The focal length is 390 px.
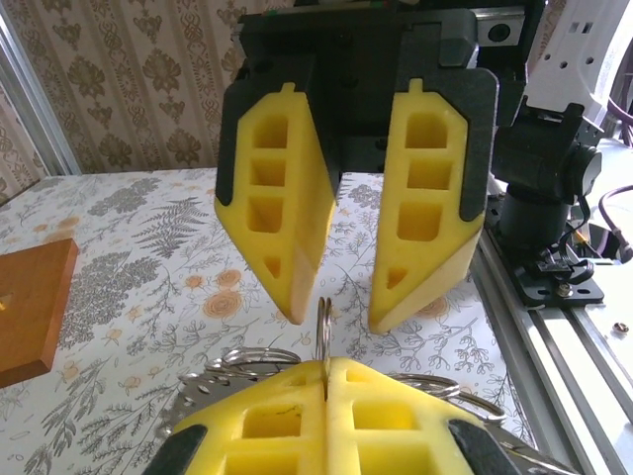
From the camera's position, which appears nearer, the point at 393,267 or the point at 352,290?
the point at 393,267

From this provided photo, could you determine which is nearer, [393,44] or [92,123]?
[393,44]

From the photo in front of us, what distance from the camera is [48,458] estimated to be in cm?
27.3

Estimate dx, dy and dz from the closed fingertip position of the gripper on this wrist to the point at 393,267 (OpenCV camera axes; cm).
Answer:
(1.7, -2.7, 0.3)

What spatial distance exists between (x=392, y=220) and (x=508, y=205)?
34.8 centimetres

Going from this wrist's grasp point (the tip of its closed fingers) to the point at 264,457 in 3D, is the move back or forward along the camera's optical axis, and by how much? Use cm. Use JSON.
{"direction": "back", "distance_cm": 3.3}

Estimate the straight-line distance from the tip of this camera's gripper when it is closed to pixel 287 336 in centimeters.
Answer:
26.3

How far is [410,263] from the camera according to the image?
0.314ft

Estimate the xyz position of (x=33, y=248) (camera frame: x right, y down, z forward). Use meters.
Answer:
(-0.359, 0.013, 0.478)

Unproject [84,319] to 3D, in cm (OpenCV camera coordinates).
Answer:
(-24.1, 8.3, 39.1)

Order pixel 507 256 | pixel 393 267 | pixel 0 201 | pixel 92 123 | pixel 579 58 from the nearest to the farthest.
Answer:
pixel 393 267 → pixel 579 58 → pixel 507 256 → pixel 0 201 → pixel 92 123

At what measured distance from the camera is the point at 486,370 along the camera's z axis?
30.2 centimetres

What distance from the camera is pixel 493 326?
0.343 meters

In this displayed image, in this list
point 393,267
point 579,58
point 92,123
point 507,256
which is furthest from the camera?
point 92,123

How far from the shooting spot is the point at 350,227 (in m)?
0.490

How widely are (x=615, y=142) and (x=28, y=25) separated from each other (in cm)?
99.4

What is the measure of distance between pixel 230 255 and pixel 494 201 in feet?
1.107

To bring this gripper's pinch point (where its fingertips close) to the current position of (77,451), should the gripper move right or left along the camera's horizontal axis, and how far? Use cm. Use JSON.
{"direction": "left", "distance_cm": 17.7}

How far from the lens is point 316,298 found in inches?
15.26

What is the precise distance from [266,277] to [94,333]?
347 millimetres

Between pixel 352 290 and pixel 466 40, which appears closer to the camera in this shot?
pixel 466 40

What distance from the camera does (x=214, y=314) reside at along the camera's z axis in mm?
382

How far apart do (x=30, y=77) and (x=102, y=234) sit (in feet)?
1.228

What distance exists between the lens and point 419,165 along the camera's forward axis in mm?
99

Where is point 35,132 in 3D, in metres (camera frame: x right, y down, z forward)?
(-0.527, -0.196, 0.705)

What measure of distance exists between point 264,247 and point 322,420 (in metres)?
0.052

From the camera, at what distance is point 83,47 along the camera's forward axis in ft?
2.110
